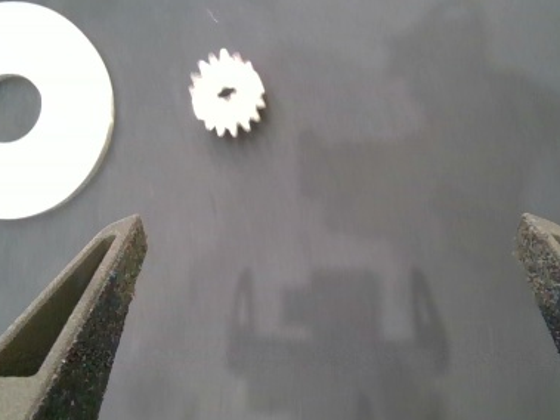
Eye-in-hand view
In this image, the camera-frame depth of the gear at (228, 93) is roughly 28.5 cm.
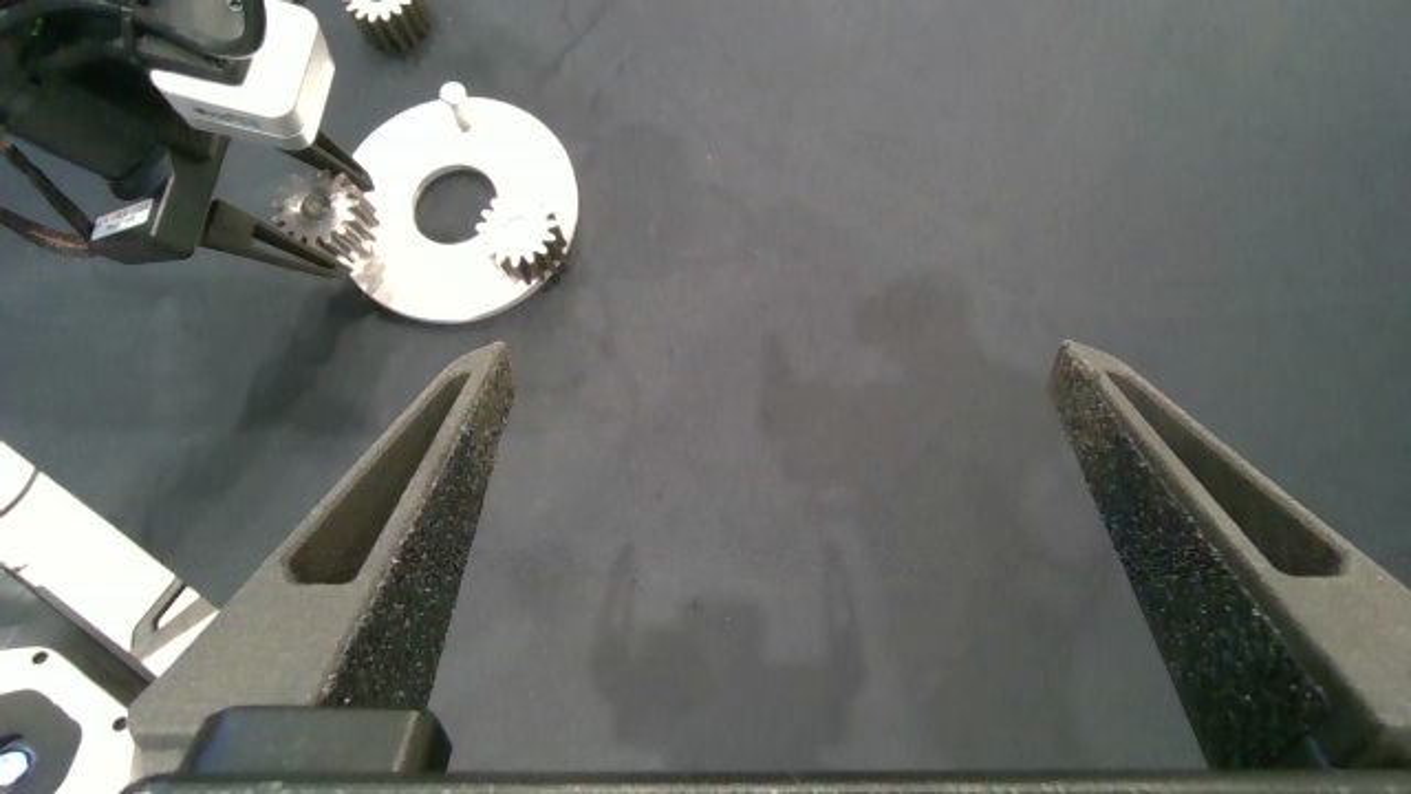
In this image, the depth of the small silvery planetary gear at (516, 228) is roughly 39.4 cm.
